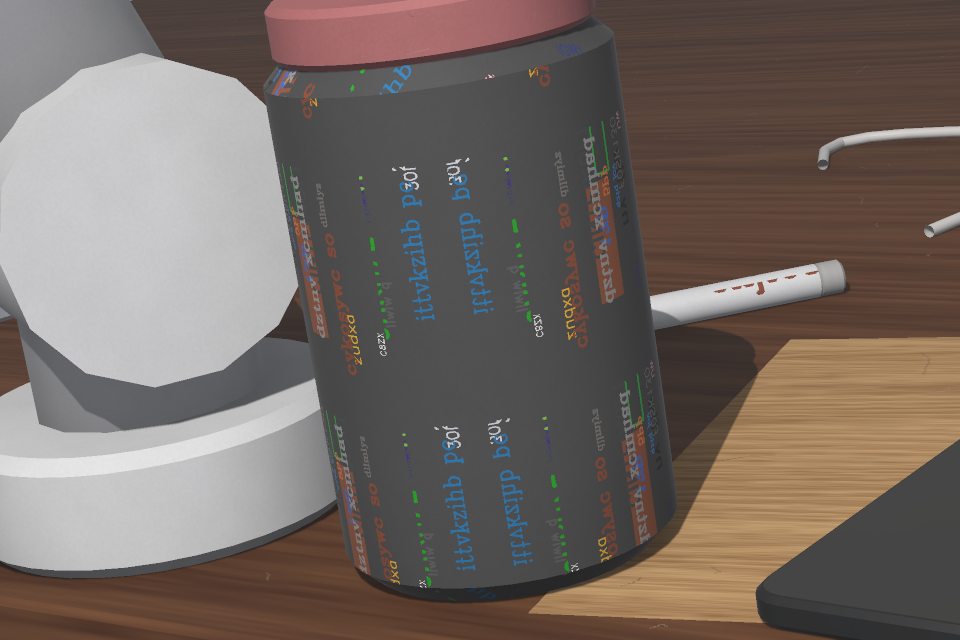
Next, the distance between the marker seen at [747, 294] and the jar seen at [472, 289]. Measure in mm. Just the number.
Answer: 251
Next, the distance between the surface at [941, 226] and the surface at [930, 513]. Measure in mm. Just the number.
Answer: 299
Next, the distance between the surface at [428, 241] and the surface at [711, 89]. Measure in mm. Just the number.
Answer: 677
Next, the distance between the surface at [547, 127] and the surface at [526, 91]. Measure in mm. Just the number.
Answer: 10
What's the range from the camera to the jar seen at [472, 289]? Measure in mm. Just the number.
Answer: 528
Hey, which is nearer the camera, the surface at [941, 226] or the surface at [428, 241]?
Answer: surface at [428, 241]
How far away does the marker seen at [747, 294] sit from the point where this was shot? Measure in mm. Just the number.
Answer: 761
